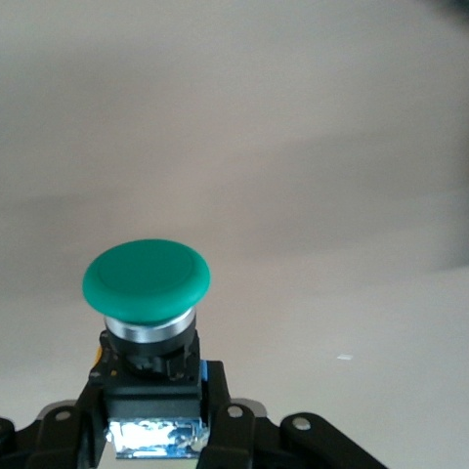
> What gripper opening do I need for the green button?
4 centimeters
